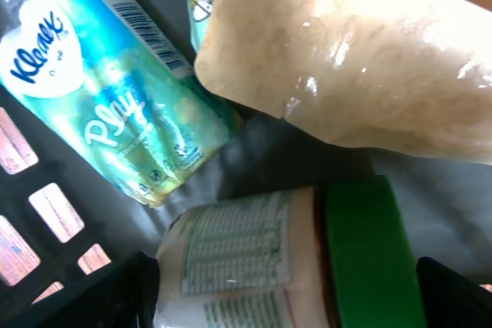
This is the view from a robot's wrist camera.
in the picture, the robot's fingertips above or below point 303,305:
above
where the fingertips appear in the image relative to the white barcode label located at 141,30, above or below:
below
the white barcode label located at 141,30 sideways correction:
4.6 centimeters to the left
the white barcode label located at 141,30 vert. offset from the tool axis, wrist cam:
6.9 centimeters up
